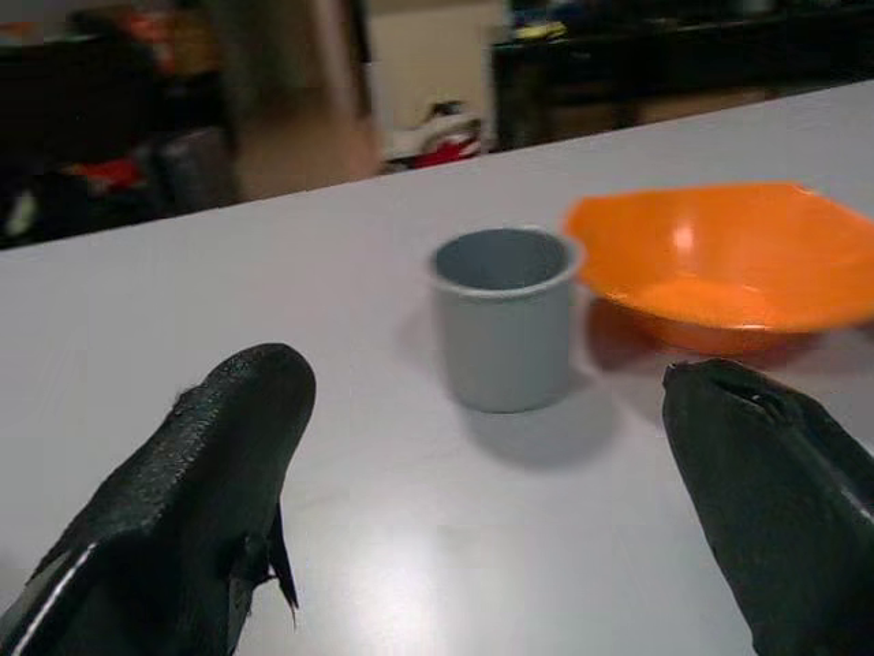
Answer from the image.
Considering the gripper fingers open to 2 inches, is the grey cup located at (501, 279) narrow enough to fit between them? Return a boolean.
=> False
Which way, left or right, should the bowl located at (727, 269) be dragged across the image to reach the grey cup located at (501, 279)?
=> left
